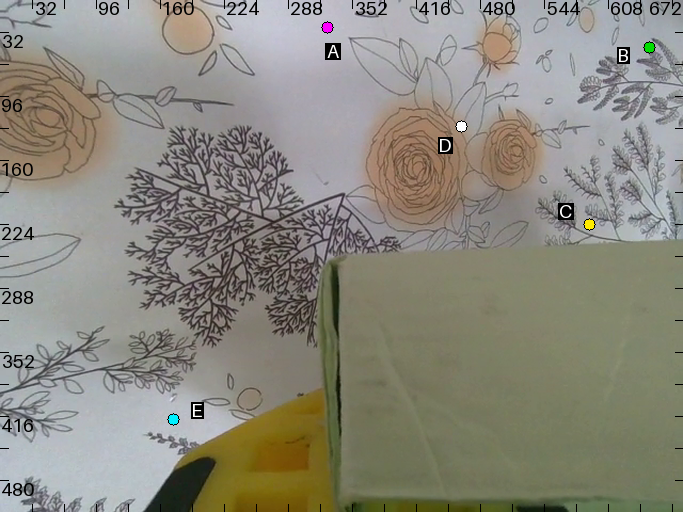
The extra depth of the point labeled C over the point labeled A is 6.0 centimetres.
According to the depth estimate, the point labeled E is 11.5 centimetres from the camera.
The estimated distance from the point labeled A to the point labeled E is 12.0 centimetres.
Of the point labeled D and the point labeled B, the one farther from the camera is the point labeled B.
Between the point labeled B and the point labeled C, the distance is 8.3 centimetres.
